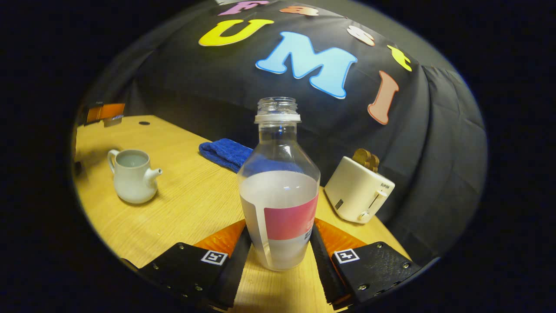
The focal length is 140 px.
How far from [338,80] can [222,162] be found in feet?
1.691

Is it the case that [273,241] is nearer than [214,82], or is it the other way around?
[273,241]

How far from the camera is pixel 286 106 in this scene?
82 millimetres

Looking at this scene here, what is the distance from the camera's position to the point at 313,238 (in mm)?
104

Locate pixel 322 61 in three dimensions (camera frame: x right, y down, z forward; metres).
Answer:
(0.165, -0.431, 0.377)

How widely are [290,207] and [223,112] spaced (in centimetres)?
47.6

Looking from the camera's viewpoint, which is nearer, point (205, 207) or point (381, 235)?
point (205, 207)

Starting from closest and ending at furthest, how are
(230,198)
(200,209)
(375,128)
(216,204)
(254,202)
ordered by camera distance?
1. (254,202)
2. (200,209)
3. (216,204)
4. (230,198)
5. (375,128)

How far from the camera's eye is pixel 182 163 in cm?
28.5

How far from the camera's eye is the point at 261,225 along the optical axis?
81 mm

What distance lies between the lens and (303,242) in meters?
0.096

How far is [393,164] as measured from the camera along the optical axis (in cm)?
50.5

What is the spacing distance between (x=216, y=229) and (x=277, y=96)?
1.481 ft

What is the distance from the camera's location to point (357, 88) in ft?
1.362

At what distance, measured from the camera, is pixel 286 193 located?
76 mm

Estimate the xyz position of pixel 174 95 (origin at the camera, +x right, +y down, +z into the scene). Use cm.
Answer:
(-46.5, -32.6, 41.0)

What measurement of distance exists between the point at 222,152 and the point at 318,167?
0.349 metres

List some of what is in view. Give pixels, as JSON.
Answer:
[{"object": "teapot", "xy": [131, 176]}, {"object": "water bottle", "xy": [279, 191]}]
